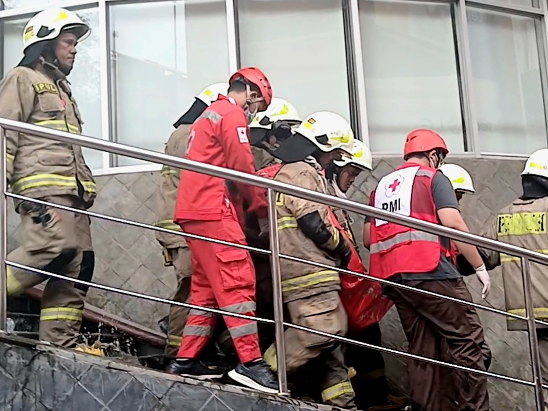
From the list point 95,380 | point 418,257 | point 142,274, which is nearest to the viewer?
point 95,380

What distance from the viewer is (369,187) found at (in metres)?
7.16

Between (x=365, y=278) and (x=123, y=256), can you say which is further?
(x=123, y=256)

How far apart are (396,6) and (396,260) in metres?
3.39

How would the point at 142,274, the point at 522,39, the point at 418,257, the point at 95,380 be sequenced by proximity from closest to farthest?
the point at 95,380
the point at 418,257
the point at 142,274
the point at 522,39

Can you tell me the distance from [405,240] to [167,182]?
61.7 inches

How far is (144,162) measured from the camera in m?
7.14

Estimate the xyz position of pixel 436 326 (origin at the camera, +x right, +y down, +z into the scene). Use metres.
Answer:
(0.87, 0.65, 5.02)

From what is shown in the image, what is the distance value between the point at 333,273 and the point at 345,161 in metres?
1.19

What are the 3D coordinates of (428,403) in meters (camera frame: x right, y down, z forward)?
(0.81, 1.04, 4.90)

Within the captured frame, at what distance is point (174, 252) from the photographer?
5837mm

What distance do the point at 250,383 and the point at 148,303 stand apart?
249 cm

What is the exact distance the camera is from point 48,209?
4823 mm

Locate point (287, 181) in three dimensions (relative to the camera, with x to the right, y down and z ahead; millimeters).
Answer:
(75, -135, 5180)

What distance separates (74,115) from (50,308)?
3.89ft

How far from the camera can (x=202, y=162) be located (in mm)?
4604

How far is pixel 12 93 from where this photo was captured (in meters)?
4.96

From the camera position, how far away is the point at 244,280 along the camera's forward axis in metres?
4.49

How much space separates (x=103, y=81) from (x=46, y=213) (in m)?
2.71

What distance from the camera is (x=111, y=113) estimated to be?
7327mm

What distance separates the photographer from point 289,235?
16.4 feet

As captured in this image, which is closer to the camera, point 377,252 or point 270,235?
point 270,235

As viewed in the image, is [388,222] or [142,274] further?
[142,274]
